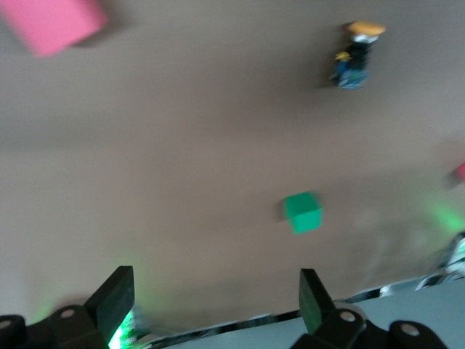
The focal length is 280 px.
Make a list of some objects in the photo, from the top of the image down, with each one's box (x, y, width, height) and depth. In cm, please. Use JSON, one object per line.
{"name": "pink block", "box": [0, 0, 108, 57], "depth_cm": 25.4}
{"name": "small toy figurine", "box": [331, 22, 55, 67], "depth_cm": 37.0}
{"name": "green cube", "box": [283, 192, 40, 42], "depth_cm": 50.1}

